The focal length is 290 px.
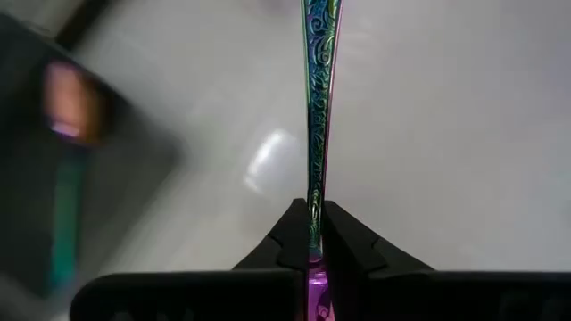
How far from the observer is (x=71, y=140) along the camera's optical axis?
9.61 inches

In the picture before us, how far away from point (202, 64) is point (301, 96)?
0.09 meters

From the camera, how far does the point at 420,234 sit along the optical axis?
23.6 cm

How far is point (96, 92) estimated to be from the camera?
0.817 feet

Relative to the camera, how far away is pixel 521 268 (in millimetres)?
232

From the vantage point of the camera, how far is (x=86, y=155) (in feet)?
0.80

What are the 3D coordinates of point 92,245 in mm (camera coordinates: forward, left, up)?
(238, 163, -69)

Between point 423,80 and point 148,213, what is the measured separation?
25.8 cm

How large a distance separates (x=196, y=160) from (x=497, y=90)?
0.863 feet

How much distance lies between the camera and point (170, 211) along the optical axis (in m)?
0.24

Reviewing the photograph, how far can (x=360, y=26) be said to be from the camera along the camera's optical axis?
0.823ft

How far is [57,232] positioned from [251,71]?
21.1cm

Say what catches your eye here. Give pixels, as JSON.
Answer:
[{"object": "iridescent spoon", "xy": [318, 106]}]

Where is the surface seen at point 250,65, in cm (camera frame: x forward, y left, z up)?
(24.9, 3.3, 8.4)

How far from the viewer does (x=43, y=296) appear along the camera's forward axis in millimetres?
235
